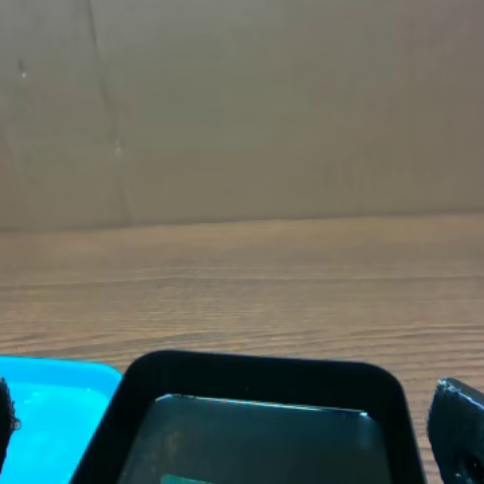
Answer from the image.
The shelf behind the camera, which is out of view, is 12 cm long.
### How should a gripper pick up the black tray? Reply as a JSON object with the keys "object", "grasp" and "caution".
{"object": "black tray", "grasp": "pinch the raised rim", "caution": "keep it level so anything inside stays put"}

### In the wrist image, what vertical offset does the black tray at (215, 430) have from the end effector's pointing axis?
Looks like 173 millimeters down.

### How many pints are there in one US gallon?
There are eight pints in one US gallon.

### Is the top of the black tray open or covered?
Open

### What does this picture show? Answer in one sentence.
A black tray and a bright blue tray sit on a wood-grain surface in front of a plain brownish-grey backdrop, with dark gripper parts at the edges.

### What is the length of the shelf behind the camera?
12 cm

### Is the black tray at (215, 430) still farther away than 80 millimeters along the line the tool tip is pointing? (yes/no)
Yes.

